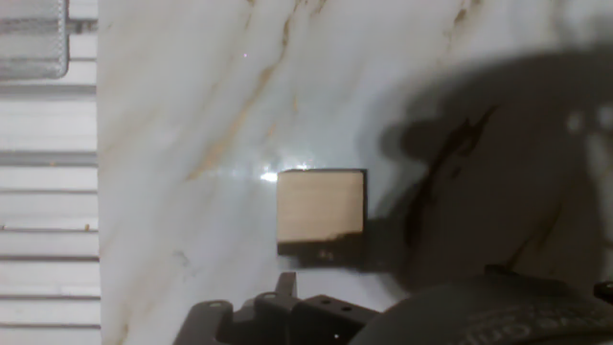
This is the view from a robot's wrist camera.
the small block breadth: 2.0 in
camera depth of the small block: 9.8 in
